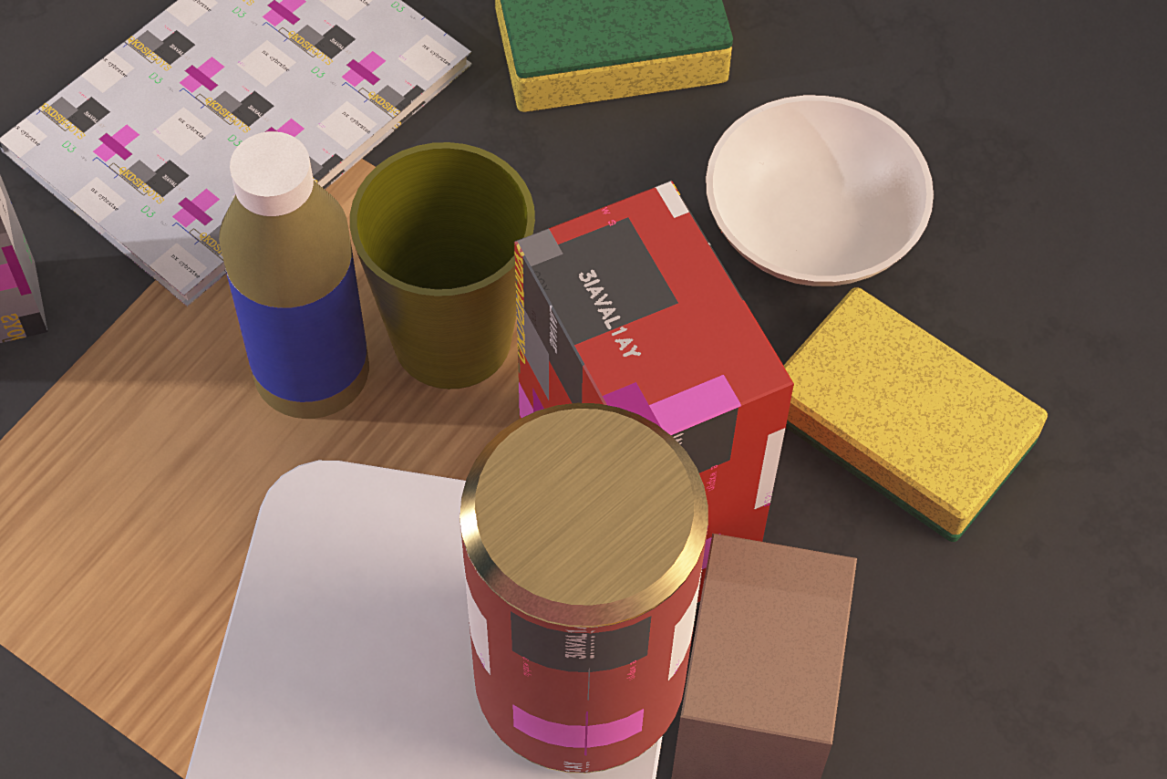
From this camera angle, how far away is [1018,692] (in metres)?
0.844

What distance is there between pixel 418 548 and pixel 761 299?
307 mm

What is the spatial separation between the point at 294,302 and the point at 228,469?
0.105 m

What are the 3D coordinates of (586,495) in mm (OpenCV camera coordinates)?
(1, 28, 549)

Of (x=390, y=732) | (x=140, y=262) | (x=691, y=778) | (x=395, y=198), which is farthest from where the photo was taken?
(x=140, y=262)

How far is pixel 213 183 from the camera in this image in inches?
37.42

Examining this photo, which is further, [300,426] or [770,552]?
[300,426]

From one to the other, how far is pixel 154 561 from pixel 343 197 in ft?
0.648

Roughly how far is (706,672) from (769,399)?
11.3 cm

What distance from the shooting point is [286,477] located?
688 millimetres

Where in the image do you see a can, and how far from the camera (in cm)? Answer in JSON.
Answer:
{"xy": [582, 583], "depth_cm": 53.7}

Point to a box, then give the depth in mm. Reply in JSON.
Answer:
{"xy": [765, 662], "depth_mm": 772}

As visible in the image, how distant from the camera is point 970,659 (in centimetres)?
85.1

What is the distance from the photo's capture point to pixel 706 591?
78.6 cm

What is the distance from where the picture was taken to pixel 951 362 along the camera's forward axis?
0.891 metres

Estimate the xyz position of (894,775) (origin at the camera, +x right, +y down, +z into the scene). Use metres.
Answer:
(0.124, 0.154, 0.826)

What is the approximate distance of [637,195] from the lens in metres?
0.762

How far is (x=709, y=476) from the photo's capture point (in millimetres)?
758

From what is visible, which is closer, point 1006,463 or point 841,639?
point 841,639
